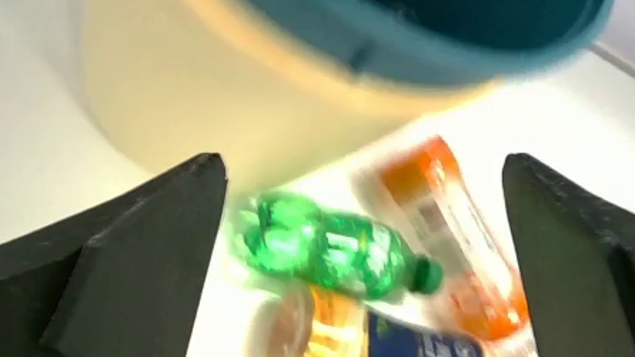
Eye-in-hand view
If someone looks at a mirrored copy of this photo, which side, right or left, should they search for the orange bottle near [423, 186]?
Left

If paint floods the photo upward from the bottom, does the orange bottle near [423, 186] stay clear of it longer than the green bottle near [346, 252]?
Yes

